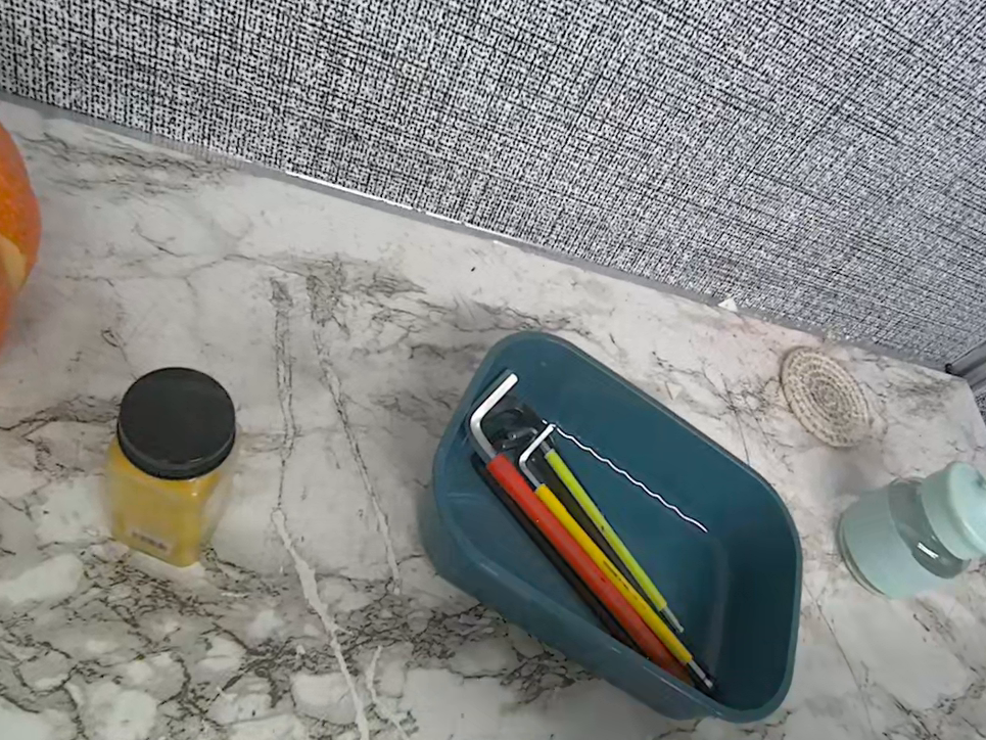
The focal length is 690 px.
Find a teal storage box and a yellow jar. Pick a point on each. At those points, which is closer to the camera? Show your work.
Teal storage box: pixel (712, 541), depth ~ 50.0 cm
Yellow jar: pixel (174, 443), depth ~ 26.8 cm
Compare the depths: 26.8 < 50.0
Closer: yellow jar
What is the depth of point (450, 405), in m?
0.459
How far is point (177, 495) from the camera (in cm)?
28.1
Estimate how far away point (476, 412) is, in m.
0.435
